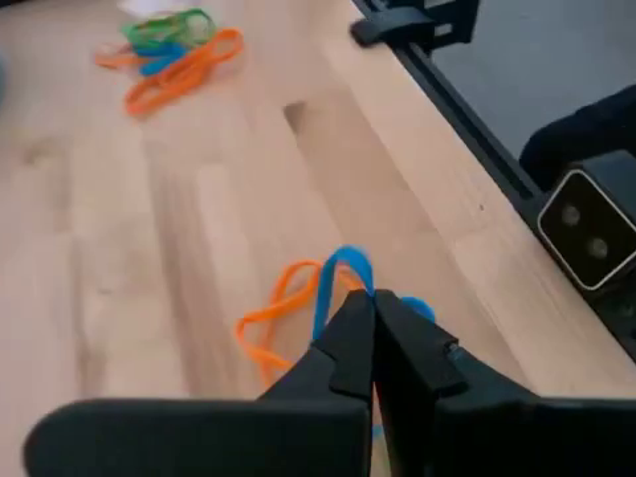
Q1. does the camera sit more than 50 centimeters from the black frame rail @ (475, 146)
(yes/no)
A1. No.

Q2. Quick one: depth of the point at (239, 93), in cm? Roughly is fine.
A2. 30 centimeters.

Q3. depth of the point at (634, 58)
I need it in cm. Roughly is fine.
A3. 141 centimeters.

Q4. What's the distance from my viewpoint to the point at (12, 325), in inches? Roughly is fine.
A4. 9 inches.

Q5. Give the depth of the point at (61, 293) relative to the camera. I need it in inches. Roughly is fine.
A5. 9 inches.

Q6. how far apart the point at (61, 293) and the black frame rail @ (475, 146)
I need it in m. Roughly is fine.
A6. 0.24 meters.

